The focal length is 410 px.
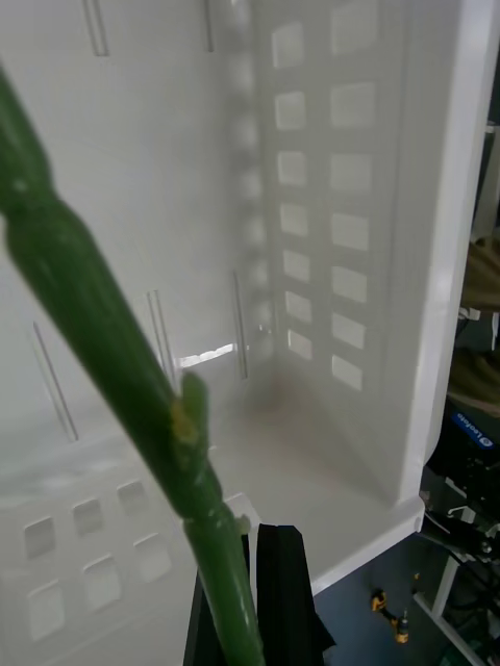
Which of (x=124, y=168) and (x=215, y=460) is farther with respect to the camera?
(x=215, y=460)

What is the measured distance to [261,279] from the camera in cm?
23.7

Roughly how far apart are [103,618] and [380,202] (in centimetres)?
21.7

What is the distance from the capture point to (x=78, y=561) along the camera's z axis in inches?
8.06

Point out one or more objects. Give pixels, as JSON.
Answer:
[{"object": "thick green stem", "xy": [98, 312]}]

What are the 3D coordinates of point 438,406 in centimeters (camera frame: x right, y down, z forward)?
(9.3, 3.5, 19.6)

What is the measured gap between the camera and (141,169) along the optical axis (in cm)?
18.6

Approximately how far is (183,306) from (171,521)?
11.7cm

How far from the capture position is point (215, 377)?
249 mm

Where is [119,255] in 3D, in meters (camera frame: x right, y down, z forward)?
(-0.060, -0.038, 0.197)

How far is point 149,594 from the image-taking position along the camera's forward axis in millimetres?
185

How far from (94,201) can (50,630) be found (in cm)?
19.2

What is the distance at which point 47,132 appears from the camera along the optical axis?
165 millimetres

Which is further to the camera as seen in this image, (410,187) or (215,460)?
(215,460)

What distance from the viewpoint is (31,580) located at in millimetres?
198

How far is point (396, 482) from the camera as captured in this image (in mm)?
210

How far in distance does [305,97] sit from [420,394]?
0.140 m

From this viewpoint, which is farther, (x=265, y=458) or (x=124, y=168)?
(x=265, y=458)
